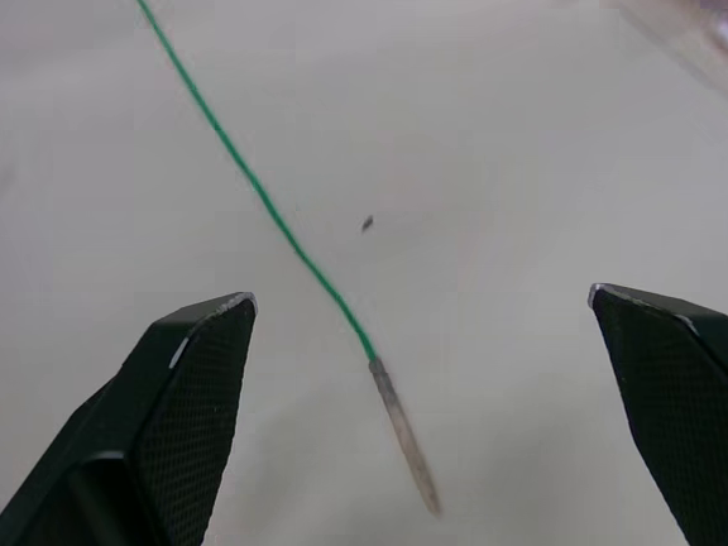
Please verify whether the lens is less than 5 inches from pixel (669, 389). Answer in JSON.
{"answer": true}
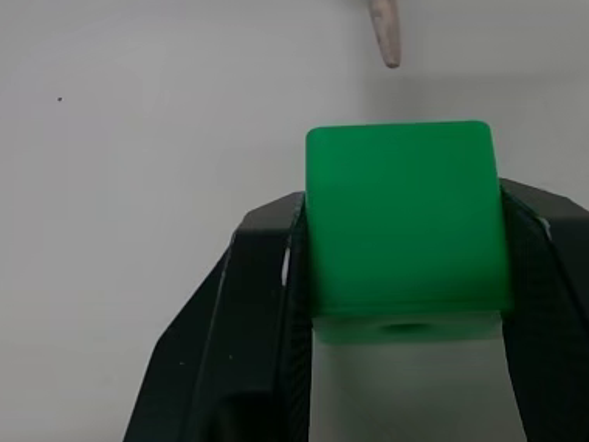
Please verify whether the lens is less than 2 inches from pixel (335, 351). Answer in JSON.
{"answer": false}
